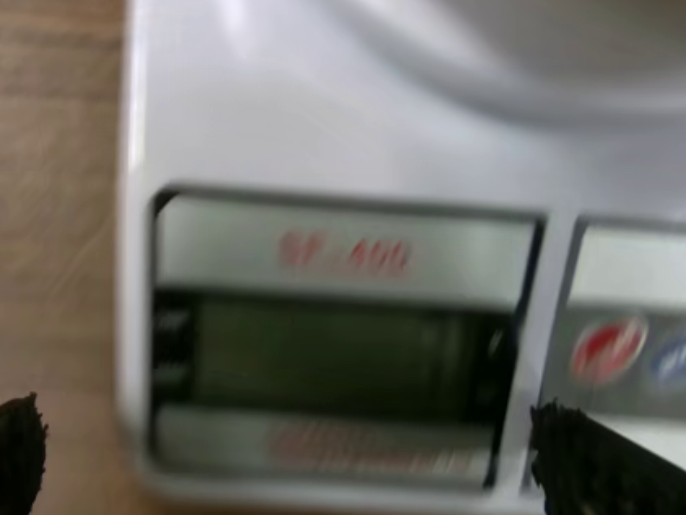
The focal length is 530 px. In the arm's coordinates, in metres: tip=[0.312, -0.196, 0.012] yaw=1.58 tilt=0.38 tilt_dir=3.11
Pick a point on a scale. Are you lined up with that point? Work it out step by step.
Scale: pixel (470, 202)
Where the gripper would land: (294, 425)
Error right in the image: about 0.029 m
Error up in the image: about 0.042 m
Image right, in the arm's axes = (cos(yaw), sin(yaw)) = (cos(1.58), sin(1.58)) = (-0.009, 1.000)
Image up, in the arm's axes = (-sin(yaw), cos(yaw)) = (-1.000, -0.009)
Move = error right * image right + error up * image up = 0.029 * (-0.009, 1.000) + 0.042 * (-1.000, -0.009) = (-0.042, 0.029) m
Goal = tip + move = (0.312, -0.196) + (-0.042, 0.029) = (0.270, -0.167) m
Distance to move = sqrt((-0.042)^2 + 0.029^2) = 0.051 m
Lined up (within 0.02 m)? 0.051 >= 0.02, so no
